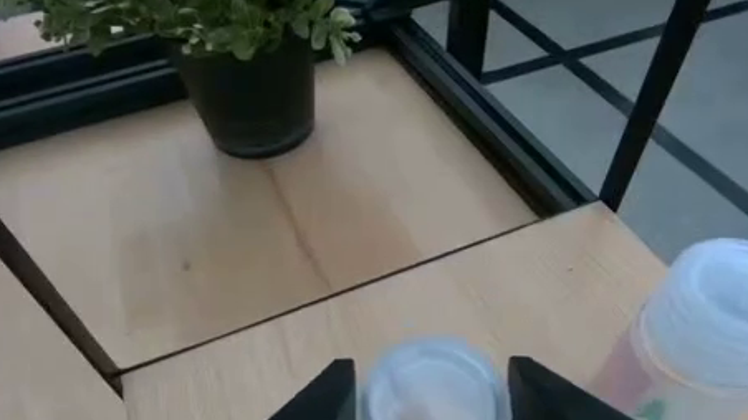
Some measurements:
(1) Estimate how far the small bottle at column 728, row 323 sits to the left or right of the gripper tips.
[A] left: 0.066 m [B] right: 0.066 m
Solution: B
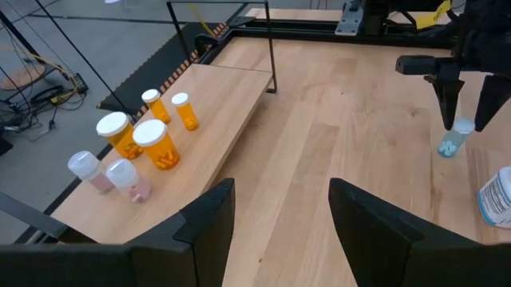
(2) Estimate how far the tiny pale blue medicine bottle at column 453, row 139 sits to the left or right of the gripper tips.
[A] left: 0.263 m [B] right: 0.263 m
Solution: B
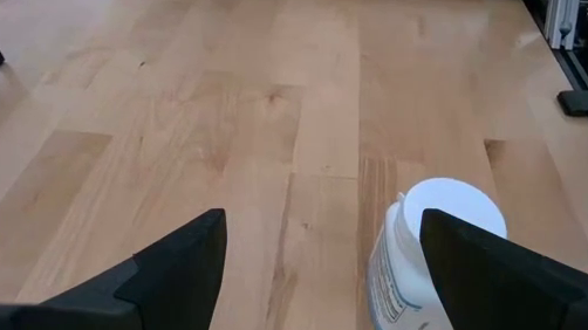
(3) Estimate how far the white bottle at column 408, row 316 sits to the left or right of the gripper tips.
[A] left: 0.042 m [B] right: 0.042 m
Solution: B
